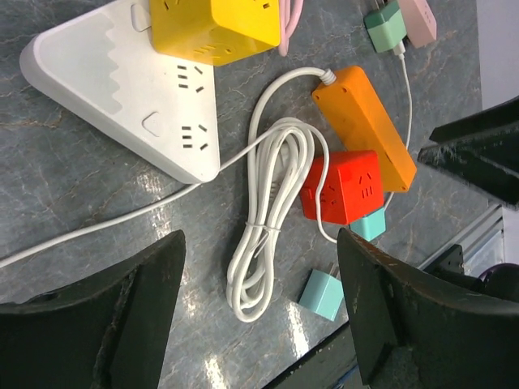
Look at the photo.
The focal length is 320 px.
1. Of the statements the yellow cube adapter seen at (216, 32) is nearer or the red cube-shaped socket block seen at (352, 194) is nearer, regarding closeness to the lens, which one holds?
the yellow cube adapter is nearer
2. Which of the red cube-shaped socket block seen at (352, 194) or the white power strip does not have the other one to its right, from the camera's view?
the red cube-shaped socket block
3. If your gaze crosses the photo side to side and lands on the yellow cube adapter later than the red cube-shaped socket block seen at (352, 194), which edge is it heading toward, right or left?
left
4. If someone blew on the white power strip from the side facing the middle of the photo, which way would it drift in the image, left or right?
left
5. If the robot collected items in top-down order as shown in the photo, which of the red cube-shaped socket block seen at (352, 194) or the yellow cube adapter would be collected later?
the red cube-shaped socket block
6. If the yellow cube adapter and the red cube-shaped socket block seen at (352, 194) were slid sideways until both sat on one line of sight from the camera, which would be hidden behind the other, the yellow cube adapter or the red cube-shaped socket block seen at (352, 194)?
the red cube-shaped socket block
